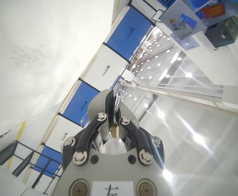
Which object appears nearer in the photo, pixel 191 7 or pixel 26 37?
pixel 26 37

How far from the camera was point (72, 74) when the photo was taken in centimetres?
47.1

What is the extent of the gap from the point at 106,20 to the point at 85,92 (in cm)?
308.8

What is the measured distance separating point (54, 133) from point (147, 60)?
9.74 metres

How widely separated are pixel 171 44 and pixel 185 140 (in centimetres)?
714.5

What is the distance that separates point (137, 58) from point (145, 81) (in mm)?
2713

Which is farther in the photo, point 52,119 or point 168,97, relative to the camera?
point 168,97

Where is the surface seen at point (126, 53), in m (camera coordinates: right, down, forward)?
(0.376, -1.512, 2.963)

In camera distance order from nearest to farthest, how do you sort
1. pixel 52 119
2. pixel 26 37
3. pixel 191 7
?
pixel 26 37
pixel 191 7
pixel 52 119

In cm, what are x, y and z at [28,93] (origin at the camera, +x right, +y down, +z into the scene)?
(-25.3, -1.3, 24.4)

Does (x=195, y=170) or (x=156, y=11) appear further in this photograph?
(x=195, y=170)

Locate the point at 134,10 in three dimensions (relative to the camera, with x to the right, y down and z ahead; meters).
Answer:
(0.597, -2.769, 2.633)

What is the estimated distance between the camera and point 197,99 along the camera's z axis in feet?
17.36

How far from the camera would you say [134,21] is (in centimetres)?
271.4

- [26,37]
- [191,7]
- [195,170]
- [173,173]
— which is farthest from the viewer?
[173,173]

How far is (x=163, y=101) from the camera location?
25.883ft

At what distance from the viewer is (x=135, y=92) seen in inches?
367.07

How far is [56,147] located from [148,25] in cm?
612.3

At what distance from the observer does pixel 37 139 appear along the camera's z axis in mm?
2970

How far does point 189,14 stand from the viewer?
1458mm

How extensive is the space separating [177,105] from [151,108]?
220.6cm

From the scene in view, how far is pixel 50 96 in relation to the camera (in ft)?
1.28

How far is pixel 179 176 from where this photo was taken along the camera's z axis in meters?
5.03
